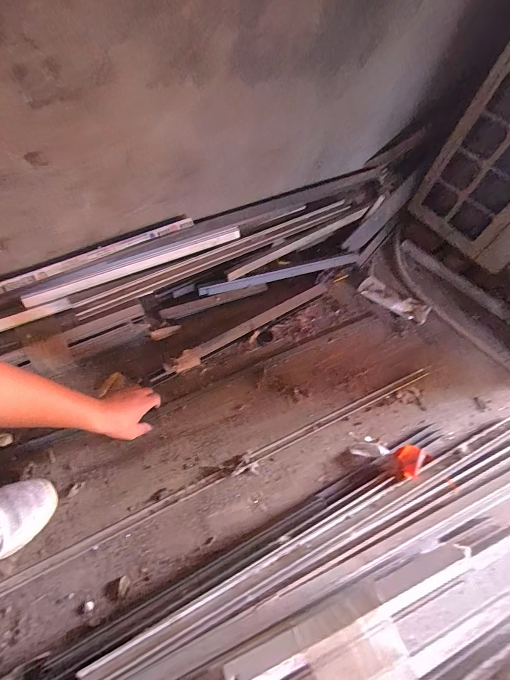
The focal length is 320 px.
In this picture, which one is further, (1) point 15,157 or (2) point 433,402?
(2) point 433,402

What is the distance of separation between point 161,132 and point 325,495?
743mm

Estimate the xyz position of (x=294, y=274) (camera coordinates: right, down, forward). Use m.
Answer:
(0.101, -0.185, 0.890)

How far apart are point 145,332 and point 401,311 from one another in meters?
0.688

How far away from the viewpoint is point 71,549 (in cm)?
53.9

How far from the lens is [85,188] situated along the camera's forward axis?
54.4cm

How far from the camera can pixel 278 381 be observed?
0.755 metres

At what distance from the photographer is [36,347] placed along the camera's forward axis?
0.597 m

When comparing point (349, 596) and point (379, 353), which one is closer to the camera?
point (349, 596)

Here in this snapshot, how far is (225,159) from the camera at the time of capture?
2.180 feet

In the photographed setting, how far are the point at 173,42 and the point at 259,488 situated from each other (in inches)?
30.48

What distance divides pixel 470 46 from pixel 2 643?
1481 millimetres

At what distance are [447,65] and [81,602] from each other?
134.0 centimetres

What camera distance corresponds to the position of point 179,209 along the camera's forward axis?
0.691 metres

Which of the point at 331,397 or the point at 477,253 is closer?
the point at 331,397

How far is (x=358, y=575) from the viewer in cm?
56.5

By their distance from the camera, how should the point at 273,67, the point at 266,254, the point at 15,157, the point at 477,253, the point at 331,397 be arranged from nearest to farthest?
the point at 15,157
the point at 273,67
the point at 331,397
the point at 266,254
the point at 477,253

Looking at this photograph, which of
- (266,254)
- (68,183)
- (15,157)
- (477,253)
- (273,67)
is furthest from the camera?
(477,253)

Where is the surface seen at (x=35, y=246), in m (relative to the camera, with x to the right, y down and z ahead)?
(-0.432, -0.185, 0.572)

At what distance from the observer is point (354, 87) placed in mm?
701

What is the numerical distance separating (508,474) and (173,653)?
27.62 inches

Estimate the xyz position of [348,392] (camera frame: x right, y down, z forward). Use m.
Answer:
(0.206, 0.115, 0.776)

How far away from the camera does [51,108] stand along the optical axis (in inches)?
16.90
